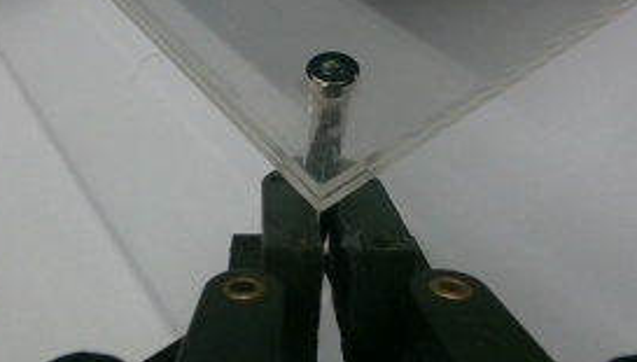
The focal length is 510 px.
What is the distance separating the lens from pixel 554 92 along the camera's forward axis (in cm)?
15.2

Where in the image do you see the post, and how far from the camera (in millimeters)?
(330, 92), 88 millimeters

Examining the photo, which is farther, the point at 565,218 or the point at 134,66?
the point at 134,66

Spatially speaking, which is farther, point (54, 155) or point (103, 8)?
point (103, 8)

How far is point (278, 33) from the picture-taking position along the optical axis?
0.176m

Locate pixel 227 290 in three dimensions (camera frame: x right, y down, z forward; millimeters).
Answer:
(-12, 15, 67)

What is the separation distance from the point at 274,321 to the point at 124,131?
0.401ft

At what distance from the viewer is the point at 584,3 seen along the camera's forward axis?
16.1 centimetres

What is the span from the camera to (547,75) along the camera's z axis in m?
0.150

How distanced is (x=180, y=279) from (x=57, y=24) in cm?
13.3

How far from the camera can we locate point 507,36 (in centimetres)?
15.8

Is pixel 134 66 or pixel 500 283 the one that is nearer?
pixel 500 283

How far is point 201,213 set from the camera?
0.144 m

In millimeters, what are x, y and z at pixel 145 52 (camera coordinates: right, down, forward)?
(-64, -48, 183)

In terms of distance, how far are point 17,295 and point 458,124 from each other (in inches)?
5.18

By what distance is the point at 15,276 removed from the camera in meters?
0.139

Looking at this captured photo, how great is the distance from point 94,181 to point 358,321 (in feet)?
0.369

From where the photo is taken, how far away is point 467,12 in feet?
0.552
